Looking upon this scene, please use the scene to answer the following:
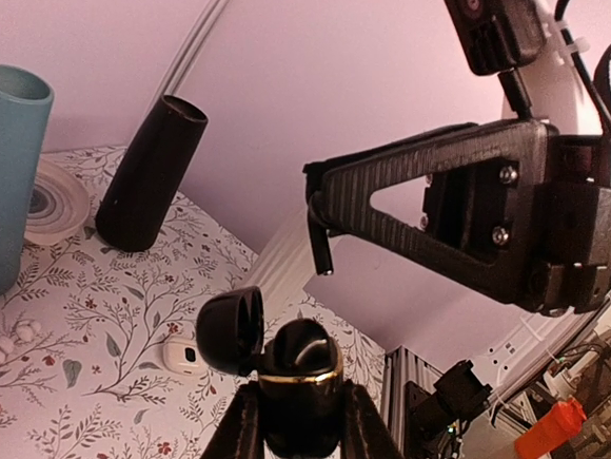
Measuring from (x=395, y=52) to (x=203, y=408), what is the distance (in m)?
0.636

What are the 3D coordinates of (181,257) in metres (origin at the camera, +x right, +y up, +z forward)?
(-0.193, -0.045, 0.538)

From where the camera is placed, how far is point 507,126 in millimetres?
104

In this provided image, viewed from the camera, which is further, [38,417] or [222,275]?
[222,275]

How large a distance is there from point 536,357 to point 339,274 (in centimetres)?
49.8

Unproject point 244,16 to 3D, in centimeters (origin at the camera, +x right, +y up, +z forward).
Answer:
(-12.3, 43.3, 63.8)

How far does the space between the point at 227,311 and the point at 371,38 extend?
65.0cm

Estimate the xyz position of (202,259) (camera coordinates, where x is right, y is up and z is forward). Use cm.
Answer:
(-16.8, -4.9, 57.2)

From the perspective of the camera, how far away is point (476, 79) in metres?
0.568

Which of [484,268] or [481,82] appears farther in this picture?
[481,82]

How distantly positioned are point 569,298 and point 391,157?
0.082 metres

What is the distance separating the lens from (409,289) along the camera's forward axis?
70.4cm

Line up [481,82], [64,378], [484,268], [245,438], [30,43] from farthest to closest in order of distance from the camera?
1. [481,82]
2. [30,43]
3. [64,378]
4. [484,268]
5. [245,438]

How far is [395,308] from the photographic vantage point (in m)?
0.721

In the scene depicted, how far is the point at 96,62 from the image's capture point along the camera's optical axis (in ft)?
1.579

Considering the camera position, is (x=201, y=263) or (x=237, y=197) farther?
(x=237, y=197)

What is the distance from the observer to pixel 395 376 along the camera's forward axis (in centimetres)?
64.1

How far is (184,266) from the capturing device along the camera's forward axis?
525 mm

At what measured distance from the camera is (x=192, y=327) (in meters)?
0.436

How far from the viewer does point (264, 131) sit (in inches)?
27.16

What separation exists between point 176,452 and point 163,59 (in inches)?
26.65

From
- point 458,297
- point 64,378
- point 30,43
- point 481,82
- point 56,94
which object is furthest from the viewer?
point 458,297

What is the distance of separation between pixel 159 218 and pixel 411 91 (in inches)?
18.93
